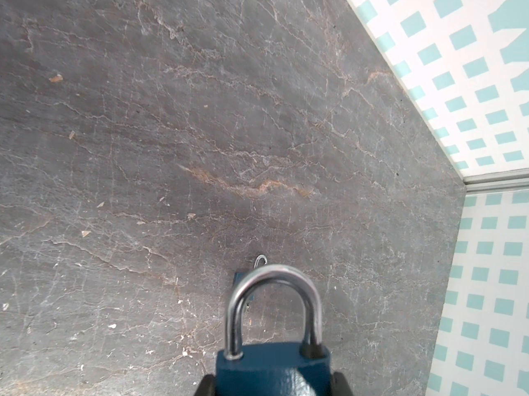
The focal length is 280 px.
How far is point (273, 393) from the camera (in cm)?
8.1
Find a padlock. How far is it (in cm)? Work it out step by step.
Position in the image: (272, 377)
Edges: (216, 368), (330, 368)
Span in pixels = 330 - 216 = 114 px
Actual span: about 3.5 cm
Distance = focal length * actual span / span in pixels = 280 * 3.5 / 114 = 8.6 cm
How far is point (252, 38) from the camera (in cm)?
31.2
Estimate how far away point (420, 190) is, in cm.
53.7
